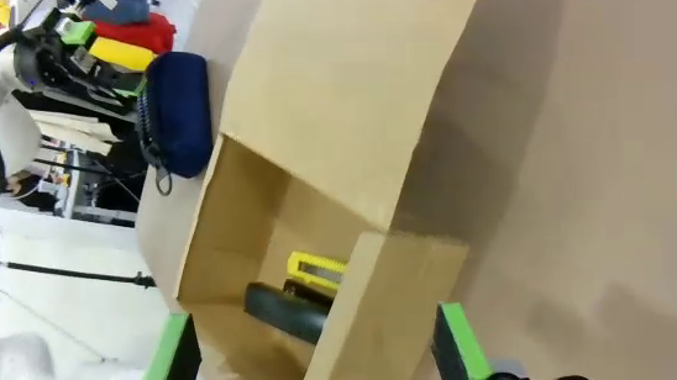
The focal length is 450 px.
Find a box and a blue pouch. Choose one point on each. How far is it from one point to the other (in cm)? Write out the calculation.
Box: at (370, 0), depth ≈ 27.7 cm
Blue pouch: at (174, 112), depth ≈ 62.7 cm
Difference in the image plane ≈ 23.6 cm
Depth difference = 62.7 - 27.7 = 35.0 cm
Straight-line distance = √(difference in the image plane² + depth difference²) = √(23.6² + 35.0²) = 42.2 cm
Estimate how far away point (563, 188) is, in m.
0.235
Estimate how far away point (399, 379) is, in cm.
29.2
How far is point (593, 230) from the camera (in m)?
0.216
